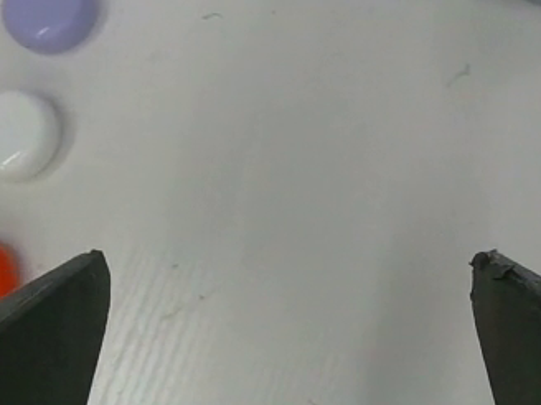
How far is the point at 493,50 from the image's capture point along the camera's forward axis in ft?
1.056

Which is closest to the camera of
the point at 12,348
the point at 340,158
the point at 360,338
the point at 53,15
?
the point at 12,348

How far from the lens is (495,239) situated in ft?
0.981

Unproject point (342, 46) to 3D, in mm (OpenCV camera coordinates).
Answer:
(38, -81, 333)

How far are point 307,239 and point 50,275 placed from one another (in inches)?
7.68

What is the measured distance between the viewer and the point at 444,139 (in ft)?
1.031

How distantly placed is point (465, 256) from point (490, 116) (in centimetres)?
7.2

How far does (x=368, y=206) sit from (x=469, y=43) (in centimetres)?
10.0

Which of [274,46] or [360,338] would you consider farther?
[274,46]

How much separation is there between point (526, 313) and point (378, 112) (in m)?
0.219

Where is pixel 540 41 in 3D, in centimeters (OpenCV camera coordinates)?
(13.7, -8.2, 31.9)

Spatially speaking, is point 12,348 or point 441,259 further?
point 441,259

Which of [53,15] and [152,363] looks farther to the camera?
[53,15]

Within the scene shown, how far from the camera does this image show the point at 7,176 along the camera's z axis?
1.084 feet

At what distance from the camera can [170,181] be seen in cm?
32.8

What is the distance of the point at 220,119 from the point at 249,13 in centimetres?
6.2

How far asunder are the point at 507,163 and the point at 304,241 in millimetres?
105

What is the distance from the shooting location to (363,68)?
0.329 m

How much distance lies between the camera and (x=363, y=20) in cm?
33.5

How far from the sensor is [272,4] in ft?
1.131

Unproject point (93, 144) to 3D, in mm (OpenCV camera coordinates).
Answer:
(-92, -31, 339)

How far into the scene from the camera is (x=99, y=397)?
0.307 meters

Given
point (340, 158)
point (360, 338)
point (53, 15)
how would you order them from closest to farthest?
point (360, 338) → point (340, 158) → point (53, 15)
